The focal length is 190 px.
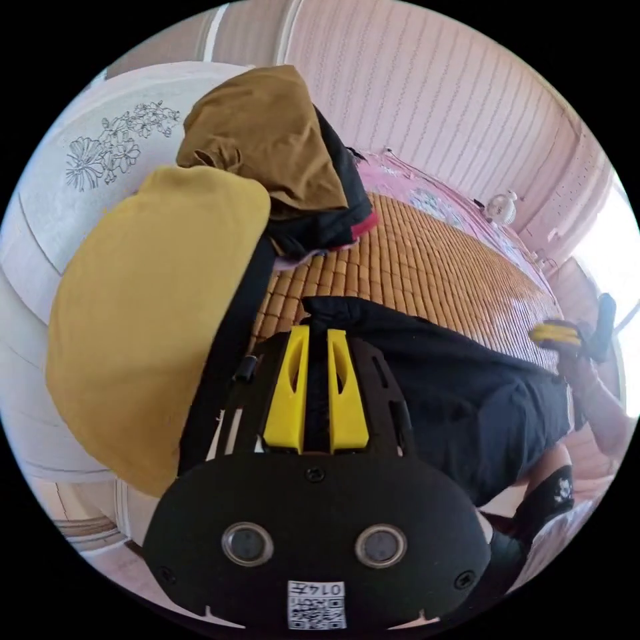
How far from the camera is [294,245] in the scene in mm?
232

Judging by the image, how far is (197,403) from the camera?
141 mm

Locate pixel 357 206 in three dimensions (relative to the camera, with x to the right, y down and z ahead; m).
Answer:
(0.053, -0.177, 0.243)

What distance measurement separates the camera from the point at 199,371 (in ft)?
0.460

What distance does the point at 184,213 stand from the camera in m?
0.111

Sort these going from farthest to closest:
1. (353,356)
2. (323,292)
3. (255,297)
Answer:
(323,292) → (255,297) → (353,356)

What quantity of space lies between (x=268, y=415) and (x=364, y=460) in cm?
3.9

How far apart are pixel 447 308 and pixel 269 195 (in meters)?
0.392

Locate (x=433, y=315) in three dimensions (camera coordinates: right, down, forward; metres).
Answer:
(0.222, -0.021, 0.335)

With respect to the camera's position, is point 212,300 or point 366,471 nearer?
point 366,471

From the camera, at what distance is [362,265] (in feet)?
1.216

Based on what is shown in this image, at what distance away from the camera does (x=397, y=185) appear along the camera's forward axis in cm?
72.6

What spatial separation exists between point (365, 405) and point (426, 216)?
2.594 feet

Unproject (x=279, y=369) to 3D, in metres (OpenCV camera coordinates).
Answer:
(-0.021, 0.021, 0.088)

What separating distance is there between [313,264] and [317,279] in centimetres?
3.9

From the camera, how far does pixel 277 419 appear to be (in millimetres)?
66

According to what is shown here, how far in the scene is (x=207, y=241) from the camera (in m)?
0.128

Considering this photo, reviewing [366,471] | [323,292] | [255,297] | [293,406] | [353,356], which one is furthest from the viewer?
[323,292]

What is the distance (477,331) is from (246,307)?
0.467 meters

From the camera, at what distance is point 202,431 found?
0.135m

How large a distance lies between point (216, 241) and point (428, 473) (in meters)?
0.194

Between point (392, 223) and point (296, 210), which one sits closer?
point (296, 210)

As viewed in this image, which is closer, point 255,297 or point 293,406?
point 293,406
